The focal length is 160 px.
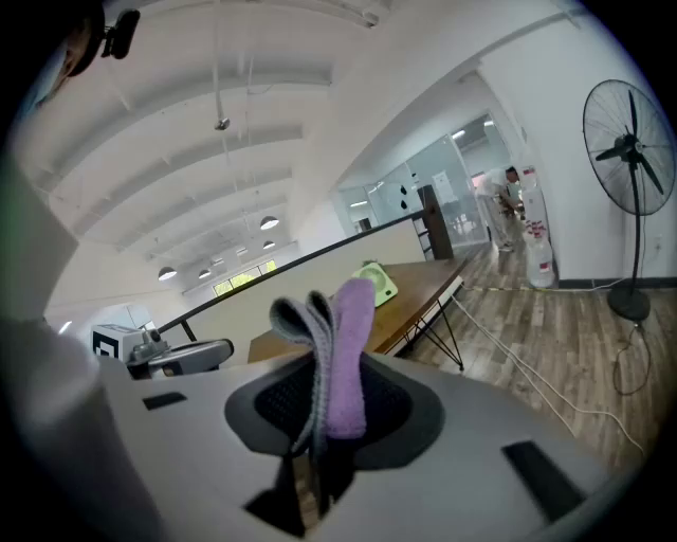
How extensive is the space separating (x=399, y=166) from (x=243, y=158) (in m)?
3.615

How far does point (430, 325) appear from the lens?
4.396 feet

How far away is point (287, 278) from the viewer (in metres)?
0.854

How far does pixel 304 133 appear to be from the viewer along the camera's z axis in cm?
282.3

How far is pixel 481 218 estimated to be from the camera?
2469 mm

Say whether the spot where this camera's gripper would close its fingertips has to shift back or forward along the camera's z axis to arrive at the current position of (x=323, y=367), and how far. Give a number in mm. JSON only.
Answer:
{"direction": "back", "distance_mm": 31}

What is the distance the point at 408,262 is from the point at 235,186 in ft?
13.704

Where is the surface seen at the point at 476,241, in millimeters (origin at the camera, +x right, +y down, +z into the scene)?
(2854, -630, 2736)

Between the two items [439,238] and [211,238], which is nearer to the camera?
[439,238]

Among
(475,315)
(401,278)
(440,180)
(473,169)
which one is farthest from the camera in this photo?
(440,180)

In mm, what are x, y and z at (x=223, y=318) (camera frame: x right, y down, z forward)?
(-603, 238, 695)

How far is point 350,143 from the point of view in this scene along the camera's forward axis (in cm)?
206.7

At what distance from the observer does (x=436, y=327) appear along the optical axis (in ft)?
4.232

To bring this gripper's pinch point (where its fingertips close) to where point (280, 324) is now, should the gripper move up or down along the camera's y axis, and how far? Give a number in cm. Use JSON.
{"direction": "up", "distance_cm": 1.9}

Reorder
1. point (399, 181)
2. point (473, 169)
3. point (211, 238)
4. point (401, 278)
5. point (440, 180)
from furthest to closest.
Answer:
point (211, 238) → point (399, 181) → point (440, 180) → point (473, 169) → point (401, 278)

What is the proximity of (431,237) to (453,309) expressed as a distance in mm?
818

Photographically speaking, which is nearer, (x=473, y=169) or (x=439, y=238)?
(x=439, y=238)

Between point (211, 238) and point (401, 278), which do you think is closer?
point (401, 278)

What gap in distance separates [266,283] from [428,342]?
130.0 cm

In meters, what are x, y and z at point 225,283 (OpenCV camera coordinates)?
(-3.946, 0.392, 4.767)

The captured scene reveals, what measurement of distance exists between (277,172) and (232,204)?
157.3 centimetres

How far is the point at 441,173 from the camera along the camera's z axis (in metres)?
2.718

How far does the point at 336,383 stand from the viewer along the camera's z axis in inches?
3.04

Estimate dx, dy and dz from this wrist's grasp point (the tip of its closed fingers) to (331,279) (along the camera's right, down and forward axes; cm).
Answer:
(-5.0, -0.3, 85.9)

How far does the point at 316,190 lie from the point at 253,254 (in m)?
3.332

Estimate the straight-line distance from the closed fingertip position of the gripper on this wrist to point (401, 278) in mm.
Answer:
700

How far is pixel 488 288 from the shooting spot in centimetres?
137.1
